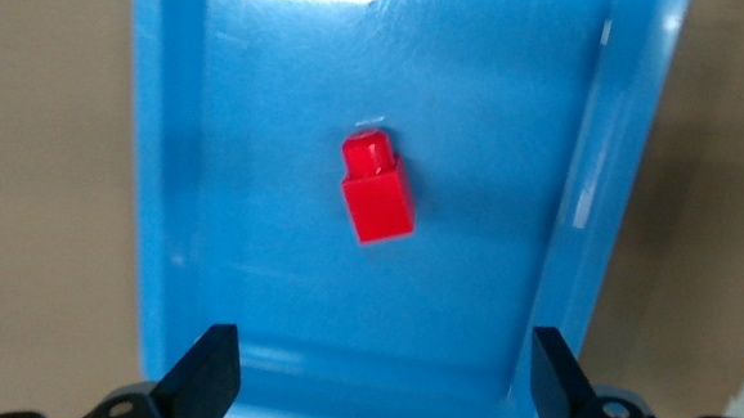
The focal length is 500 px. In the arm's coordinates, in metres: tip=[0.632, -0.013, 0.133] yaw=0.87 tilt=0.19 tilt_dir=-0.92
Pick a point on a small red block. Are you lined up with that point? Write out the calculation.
Small red block: at (377, 192)
Spot straight below the gripper: (404, 230)
Error right in the picture ≈ -0.013 m
Error up in the picture ≈ 0.022 m
Picture right, in the arm's axes = (cos(yaw), sin(yaw)) = (cos(0.87), sin(0.87)) = (0.645, 0.764)
Picture up, in the arm's axes = (-sin(yaw), cos(yaw)) = (-0.764, 0.645)
Move = error right · picture right + error up · picture up = -0.013 · (0.645, 0.764) + 0.022 · (-0.764, 0.645) = (-0.025, 0.004) m
Goal = tip + move = (0.632, -0.013) + (-0.025, 0.004) = (0.607, -0.009) m
Distance to move = √((-0.025)² + 0.004²) = 0.025 m
Lined up (within 0.02 m)? 0.025 ≥ 0.02, so no
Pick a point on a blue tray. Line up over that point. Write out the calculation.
Blue tray: at (155, 175)
Spot straight below the gripper: (404, 230)
Error right in the picture ≈ -0.134 m
Error up in the picture ≈ 0.031 m
Picture right, in the arm's axes = (cos(yaw), sin(yaw)) = (cos(0.87), sin(0.87)) = (0.645, 0.764)
Picture up, in the arm's axes = (-sin(yaw), cos(yaw)) = (-0.764, 0.645)
Move = error right · picture right + error up · picture up = -0.134 · (0.645, 0.764) + 0.031 · (-0.764, 0.645) = (-0.110, -0.082) m
Goal = tip + move = (0.632, -0.013) + (-0.110, -0.082) = (0.522, -0.095) m
Distance to move = √((-0.110)² + (-0.082)²) = 0.137 m
Lined up before the move (within 0.02 m)? 0.137 ≥ 0.02, so no
